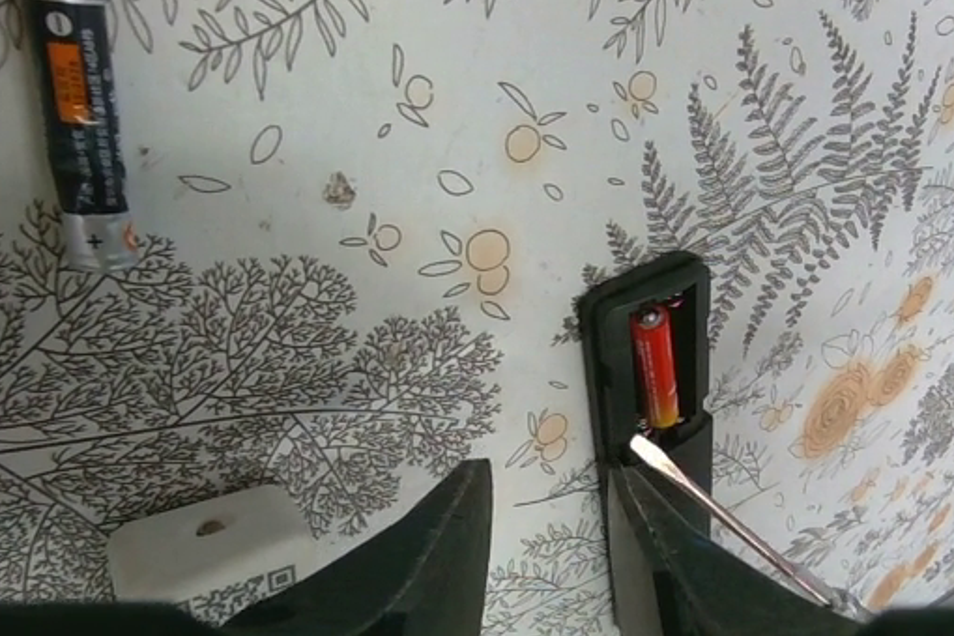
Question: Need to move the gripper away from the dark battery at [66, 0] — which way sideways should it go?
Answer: Right

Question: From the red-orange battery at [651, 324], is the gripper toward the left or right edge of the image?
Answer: Left

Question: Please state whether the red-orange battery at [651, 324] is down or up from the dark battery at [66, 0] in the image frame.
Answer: Down

